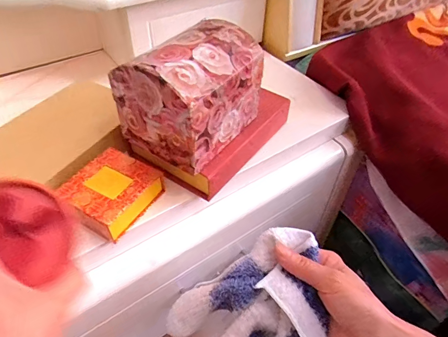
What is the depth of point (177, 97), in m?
0.30
